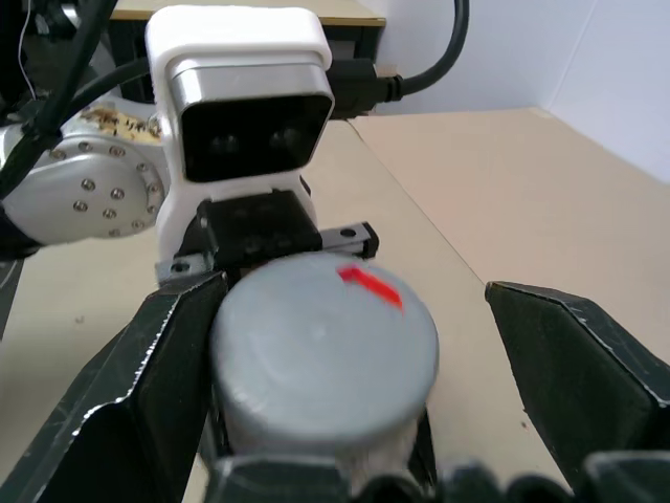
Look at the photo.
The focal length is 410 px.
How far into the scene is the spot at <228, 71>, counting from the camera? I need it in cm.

10 centimetres

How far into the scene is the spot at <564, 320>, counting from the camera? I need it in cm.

7 centimetres

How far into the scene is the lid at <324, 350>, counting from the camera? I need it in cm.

8 centimetres

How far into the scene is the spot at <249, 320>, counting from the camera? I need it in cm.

9 centimetres

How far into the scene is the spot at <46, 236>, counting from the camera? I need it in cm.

19 centimetres

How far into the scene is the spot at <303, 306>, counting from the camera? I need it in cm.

9 centimetres

